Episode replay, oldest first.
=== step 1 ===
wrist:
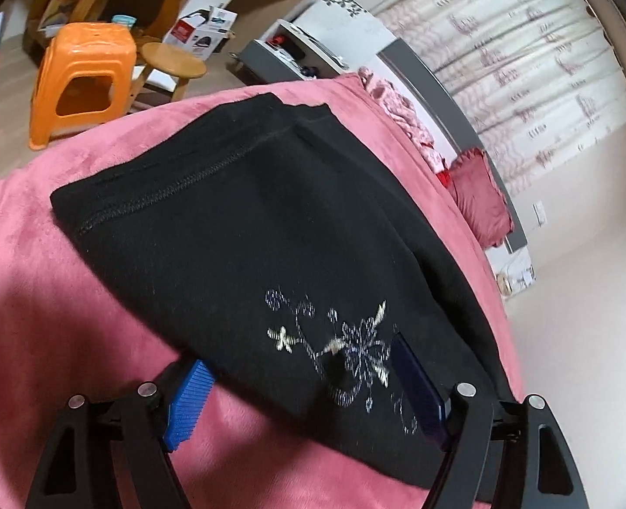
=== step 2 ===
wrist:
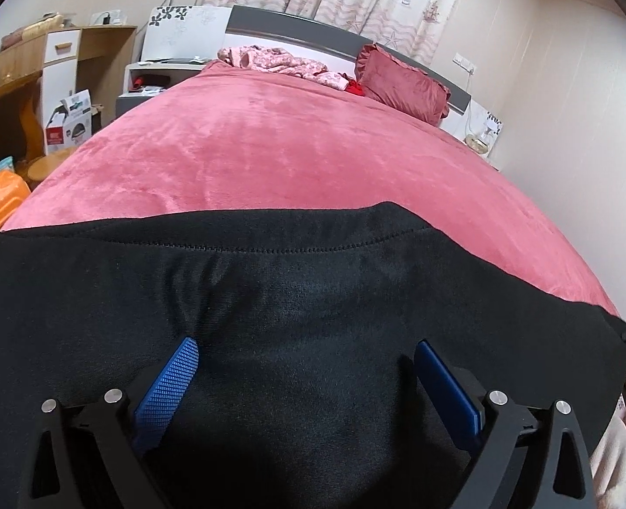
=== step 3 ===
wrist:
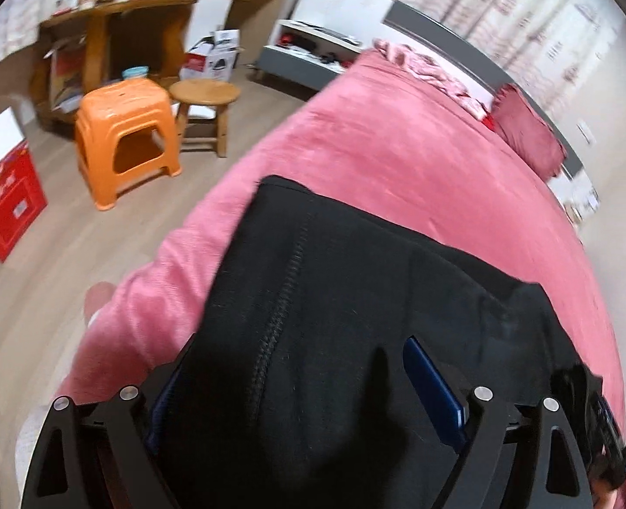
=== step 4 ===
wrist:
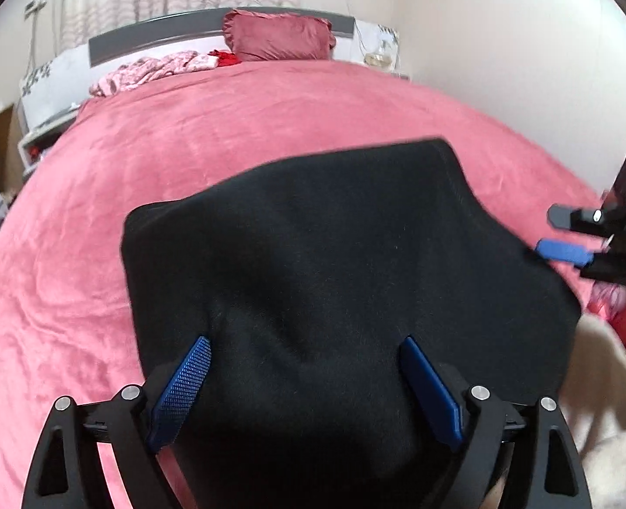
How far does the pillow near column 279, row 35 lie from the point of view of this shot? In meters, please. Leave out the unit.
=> 1.246
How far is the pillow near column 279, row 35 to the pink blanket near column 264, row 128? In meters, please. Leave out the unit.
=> 1.464
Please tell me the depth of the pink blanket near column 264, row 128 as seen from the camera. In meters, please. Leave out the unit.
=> 0.375
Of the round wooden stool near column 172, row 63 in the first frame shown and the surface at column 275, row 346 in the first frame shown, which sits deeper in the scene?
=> round wooden stool near column 172, row 63 in the first frame shown
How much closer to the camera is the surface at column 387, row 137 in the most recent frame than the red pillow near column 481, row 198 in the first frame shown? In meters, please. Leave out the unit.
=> 1.138
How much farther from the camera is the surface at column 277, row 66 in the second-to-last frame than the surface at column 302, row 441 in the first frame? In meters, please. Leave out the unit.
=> 1.178
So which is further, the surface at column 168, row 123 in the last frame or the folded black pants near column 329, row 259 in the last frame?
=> surface at column 168, row 123 in the last frame
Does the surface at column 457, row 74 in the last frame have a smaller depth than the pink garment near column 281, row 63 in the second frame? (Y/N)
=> N
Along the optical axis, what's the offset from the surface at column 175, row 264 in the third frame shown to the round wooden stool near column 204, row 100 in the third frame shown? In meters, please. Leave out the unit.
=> 0.549
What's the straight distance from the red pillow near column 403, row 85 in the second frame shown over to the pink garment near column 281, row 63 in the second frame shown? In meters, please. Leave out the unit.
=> 0.816
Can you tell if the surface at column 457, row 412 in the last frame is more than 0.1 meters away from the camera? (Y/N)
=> N
